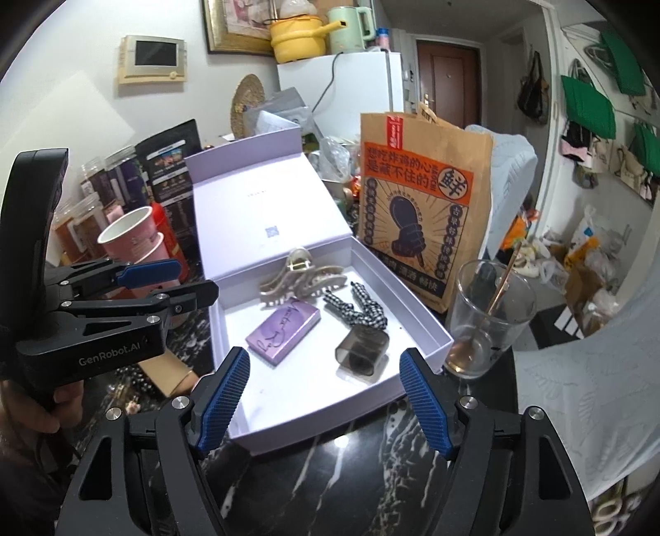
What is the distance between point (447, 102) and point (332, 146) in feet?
11.534

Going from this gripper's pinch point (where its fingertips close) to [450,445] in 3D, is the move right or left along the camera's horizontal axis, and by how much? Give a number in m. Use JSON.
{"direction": "right", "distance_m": 0.038}

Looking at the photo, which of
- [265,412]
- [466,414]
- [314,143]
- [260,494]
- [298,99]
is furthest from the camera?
[314,143]

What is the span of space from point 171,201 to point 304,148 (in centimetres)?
37.5

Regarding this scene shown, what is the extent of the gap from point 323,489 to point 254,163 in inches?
19.82

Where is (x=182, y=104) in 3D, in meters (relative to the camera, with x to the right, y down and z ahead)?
(-0.420, -0.522, 0.522)

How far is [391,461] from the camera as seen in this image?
188 millimetres

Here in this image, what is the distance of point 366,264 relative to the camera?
354 mm

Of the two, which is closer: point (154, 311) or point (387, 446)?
point (154, 311)

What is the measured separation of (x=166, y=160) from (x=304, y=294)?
37.0 centimetres

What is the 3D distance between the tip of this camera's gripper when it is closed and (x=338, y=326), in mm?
189

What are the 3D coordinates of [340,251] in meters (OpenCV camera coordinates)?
(0.023, -0.046, 0.381)

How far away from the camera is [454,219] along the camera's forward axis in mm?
238

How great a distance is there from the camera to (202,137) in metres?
0.643

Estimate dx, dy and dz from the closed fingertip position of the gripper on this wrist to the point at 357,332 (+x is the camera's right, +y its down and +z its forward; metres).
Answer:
(0.034, 0.018, 0.141)

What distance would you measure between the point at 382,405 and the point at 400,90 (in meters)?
1.020

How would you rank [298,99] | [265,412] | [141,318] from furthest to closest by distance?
[298,99], [265,412], [141,318]

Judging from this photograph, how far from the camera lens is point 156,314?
0.375 feet

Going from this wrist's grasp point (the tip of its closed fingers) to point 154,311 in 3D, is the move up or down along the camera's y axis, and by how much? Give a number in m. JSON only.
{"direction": "up", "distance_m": 0.020}

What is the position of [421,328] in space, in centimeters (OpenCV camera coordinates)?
(10.8, 5.2, 26.7)

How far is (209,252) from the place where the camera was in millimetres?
343

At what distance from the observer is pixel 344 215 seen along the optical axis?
0.469 m

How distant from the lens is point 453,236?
9.82 inches

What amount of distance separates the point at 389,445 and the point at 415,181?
0.899 ft

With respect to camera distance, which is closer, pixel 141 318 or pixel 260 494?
pixel 141 318

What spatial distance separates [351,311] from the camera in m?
0.306

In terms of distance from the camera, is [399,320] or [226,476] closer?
[226,476]
